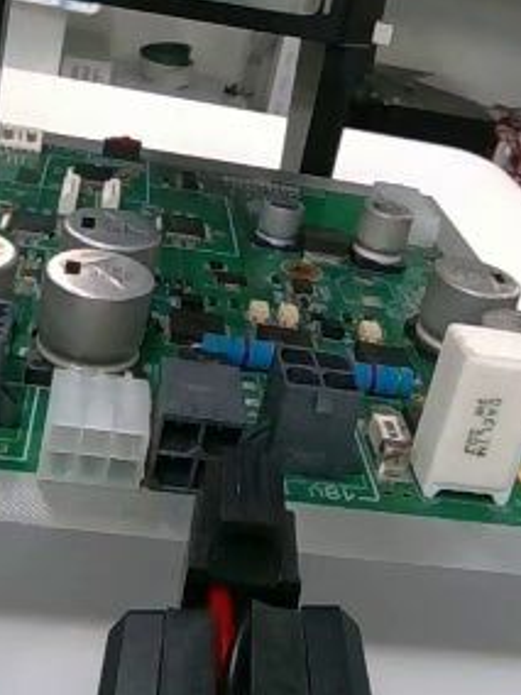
Question: Work out how far the black plug at <243, 532> is from the camera's viewpoint. Answer in millimeters. Use a full sentence.
Answer: The image puts the black plug at <243, 532> at a depth of 115 mm.

Question: In terms of distance to the camera, which is greater: the black header at <199, 429> or the spot at pixel <55, 106>? Use a full sentence.
Answer: Between the black header at <199, 429> and the spot at pixel <55, 106>, the object deeper in the scene is the spot at pixel <55, 106>.

Question: The spot at pixel <267, 280> is how far from the camera? Answer in millimeters. Use a full sentence.
Answer: Seen from the camera, the spot at pixel <267, 280> lies at a depth of 211 mm.

